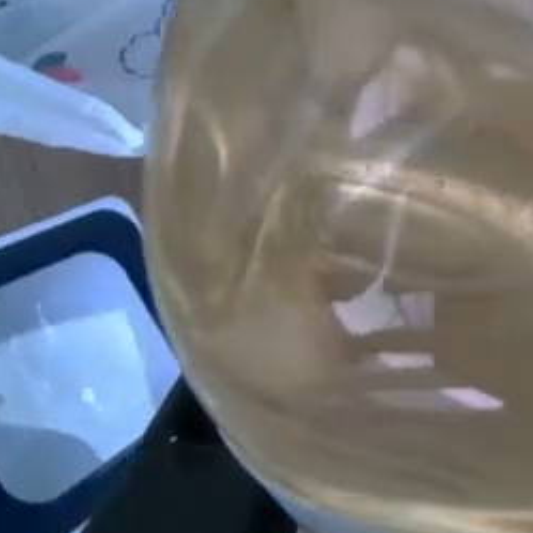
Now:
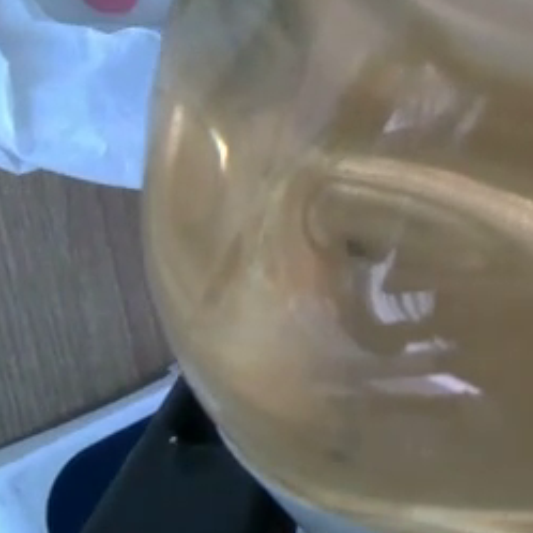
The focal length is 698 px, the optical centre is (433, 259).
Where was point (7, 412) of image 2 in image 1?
out of view
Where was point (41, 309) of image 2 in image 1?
out of view
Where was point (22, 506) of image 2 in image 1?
out of view
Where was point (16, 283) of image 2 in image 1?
out of view
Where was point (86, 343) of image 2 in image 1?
out of view
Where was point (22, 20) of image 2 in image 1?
out of view
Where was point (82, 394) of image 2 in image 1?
out of view
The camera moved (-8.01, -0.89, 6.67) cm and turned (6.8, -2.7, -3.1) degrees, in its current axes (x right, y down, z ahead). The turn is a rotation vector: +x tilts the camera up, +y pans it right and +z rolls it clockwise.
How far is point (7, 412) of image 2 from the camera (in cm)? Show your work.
Match in image 1: out of view, so can't triangulate
Estimated depth ≈ 16.6 cm
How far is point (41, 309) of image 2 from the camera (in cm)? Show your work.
Match in image 1: out of view, so can't triangulate
Estimated depth ≈ 18.1 cm
